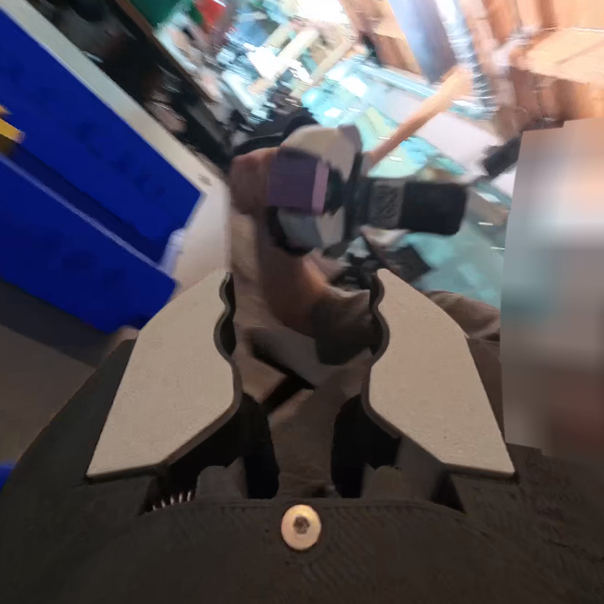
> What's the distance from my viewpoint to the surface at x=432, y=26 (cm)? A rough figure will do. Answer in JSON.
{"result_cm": 367}
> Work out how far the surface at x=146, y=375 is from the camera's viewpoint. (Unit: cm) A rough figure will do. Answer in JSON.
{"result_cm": 8}
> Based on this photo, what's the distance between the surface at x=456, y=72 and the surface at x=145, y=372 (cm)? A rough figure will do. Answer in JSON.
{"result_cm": 513}
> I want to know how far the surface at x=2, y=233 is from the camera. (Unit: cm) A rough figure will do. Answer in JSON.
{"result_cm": 24}
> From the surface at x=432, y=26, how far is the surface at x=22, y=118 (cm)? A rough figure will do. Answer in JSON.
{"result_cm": 473}
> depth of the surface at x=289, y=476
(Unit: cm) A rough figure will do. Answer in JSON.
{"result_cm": 39}
